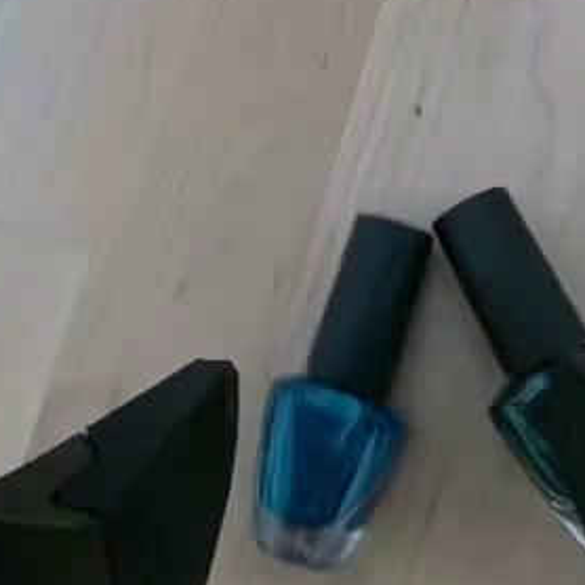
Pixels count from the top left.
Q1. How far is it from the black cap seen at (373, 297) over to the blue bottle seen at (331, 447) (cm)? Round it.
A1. 3 cm

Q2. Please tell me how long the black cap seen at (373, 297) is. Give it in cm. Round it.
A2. 3 cm

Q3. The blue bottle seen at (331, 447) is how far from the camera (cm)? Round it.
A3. 12 cm

